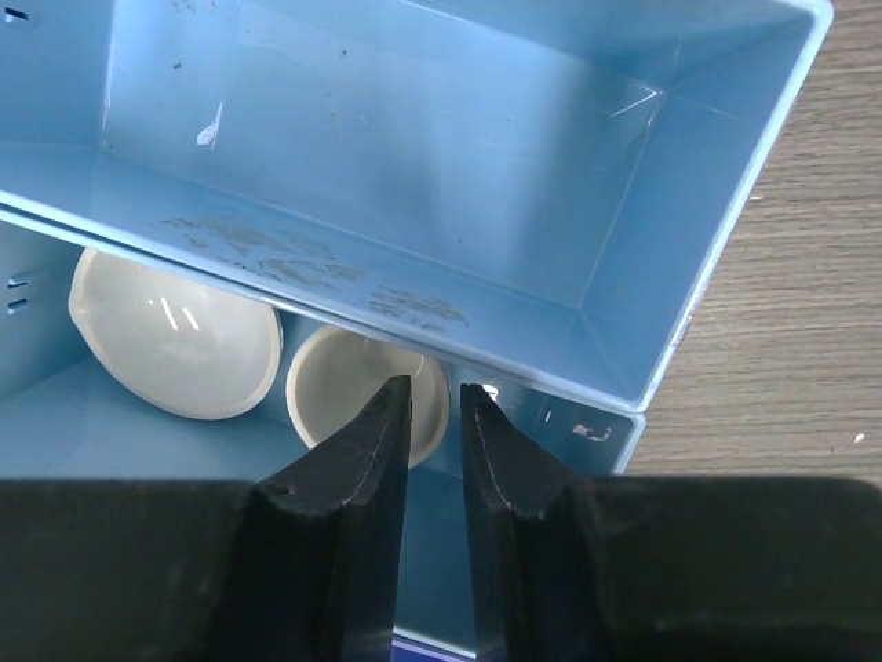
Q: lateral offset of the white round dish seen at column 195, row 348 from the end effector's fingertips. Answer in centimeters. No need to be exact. 7 cm to the left
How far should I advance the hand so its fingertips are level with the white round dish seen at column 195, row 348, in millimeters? 19 mm
